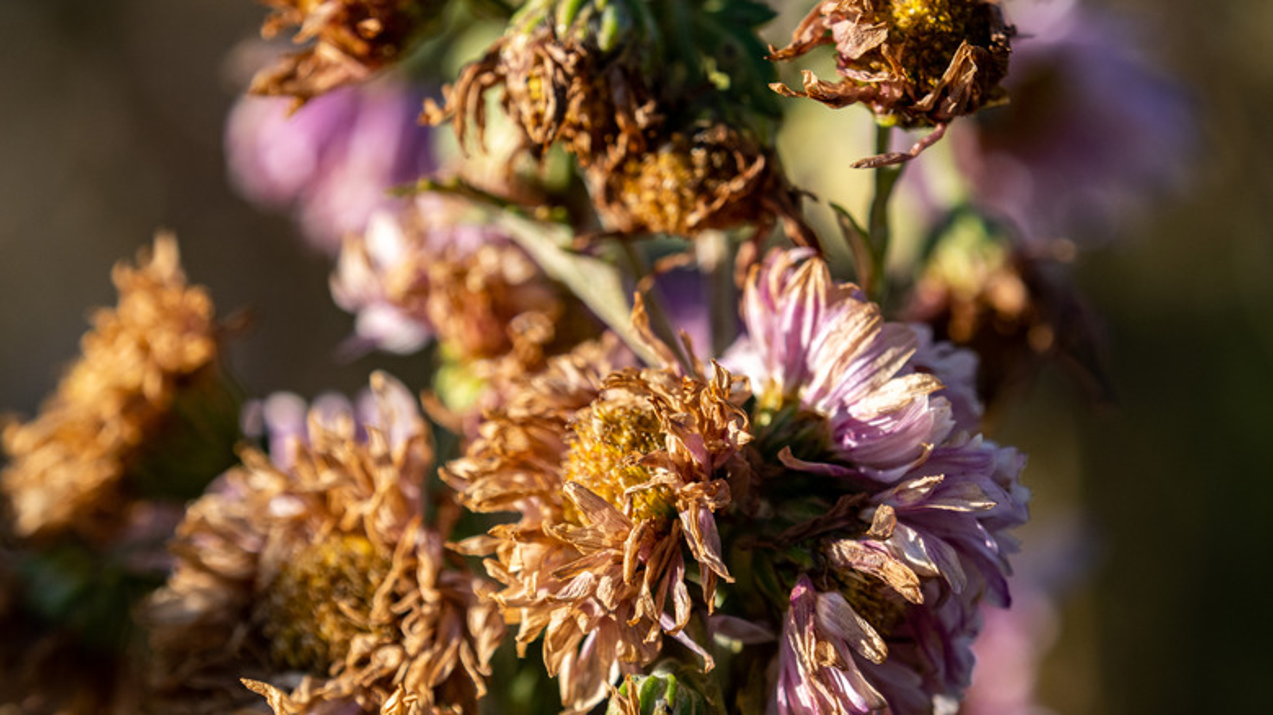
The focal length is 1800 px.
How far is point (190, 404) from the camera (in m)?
0.204
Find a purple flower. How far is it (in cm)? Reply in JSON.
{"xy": [877, 492], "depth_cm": 14.7}
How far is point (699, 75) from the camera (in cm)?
16.2
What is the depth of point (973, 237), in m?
0.216
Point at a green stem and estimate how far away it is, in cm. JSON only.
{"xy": [882, 211], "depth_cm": 15.7}
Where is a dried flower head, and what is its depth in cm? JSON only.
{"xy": [444, 284], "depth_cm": 19.5}
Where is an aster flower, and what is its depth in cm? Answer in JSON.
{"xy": [606, 510], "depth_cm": 14.2}
